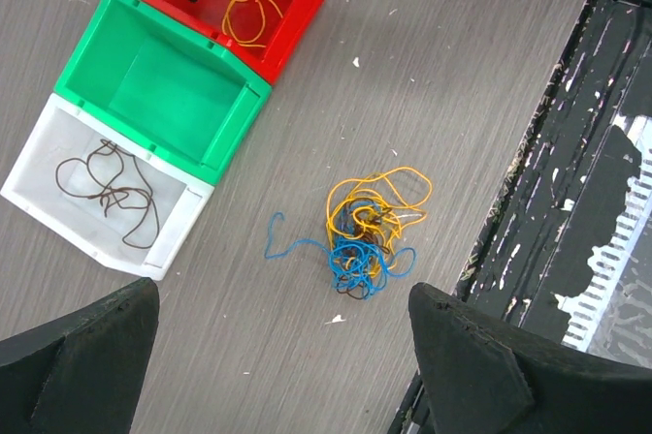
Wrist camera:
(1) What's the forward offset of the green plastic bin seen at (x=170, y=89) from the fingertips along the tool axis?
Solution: Roughly 35 cm ahead of the tips.
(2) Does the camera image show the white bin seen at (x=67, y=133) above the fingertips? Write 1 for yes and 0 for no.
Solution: 1.
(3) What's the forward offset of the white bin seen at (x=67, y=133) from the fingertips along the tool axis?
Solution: Roughly 29 cm ahead of the tips.
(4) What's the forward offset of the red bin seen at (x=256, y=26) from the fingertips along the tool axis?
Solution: Roughly 39 cm ahead of the tips.
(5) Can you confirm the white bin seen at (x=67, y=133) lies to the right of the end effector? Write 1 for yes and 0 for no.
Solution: 0
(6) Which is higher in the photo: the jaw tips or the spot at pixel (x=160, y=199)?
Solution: In the photo, the spot at pixel (x=160, y=199) appears higher than the jaw tips.
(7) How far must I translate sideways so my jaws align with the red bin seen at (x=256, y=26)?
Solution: From here, 3 cm to the left.
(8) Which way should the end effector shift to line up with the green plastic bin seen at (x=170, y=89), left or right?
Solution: Going by the photo, left.
